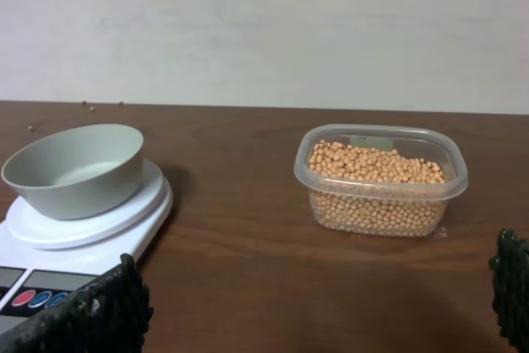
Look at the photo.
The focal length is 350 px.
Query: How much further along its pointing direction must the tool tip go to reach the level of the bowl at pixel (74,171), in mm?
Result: roughly 264mm
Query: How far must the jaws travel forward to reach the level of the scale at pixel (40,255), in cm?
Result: roughly 16.8cm
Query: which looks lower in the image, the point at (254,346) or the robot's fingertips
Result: the point at (254,346)
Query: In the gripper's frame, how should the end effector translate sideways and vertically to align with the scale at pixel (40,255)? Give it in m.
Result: left by 0.233m and down by 0.135m
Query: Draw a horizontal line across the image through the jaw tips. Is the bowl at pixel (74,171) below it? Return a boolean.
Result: false
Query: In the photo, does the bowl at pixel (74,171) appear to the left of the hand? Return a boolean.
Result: true
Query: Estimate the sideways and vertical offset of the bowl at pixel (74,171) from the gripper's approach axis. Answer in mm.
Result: left by 253mm and down by 103mm
